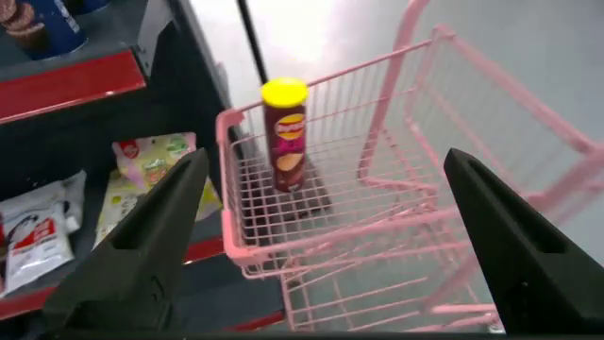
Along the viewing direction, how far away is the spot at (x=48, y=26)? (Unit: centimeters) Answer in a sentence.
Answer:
The distance from the camera to the spot at (x=48, y=26) is 32.7cm.
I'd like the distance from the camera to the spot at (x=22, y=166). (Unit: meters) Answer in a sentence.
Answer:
The z-distance from the camera to the spot at (x=22, y=166) is 0.755m.
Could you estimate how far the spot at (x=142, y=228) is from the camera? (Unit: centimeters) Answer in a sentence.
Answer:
The spot at (x=142, y=228) appears at a camera distance of 8.6cm.
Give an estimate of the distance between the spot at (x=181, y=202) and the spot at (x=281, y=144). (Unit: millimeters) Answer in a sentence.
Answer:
From the spot at (x=181, y=202) to the spot at (x=281, y=144) it is 399mm.
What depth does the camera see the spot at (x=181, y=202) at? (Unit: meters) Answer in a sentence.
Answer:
The spot at (x=181, y=202) appears at a camera distance of 0.099m.
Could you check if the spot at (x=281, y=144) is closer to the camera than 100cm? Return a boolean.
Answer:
True
